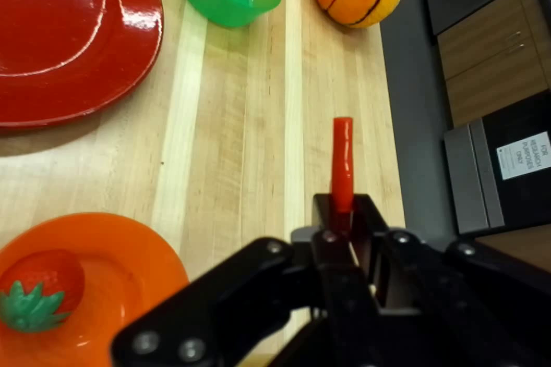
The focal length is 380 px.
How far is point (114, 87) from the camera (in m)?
0.289
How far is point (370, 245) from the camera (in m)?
0.140
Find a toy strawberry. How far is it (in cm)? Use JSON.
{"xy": [48, 276], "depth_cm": 20.3}
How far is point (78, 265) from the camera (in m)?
0.225
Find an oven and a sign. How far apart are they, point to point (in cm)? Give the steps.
Oven: pixel (541, 195), depth ≈ 179.1 cm
Sign: pixel (526, 155), depth ≈ 190.6 cm
Difference across the image ≈ 19.3 cm
Depth difference = 190.6 - 179.1 = 11.5 cm
Total distance = √(difference across the image² + depth difference²) = √(19.3² + 11.5²) = 22.5 cm
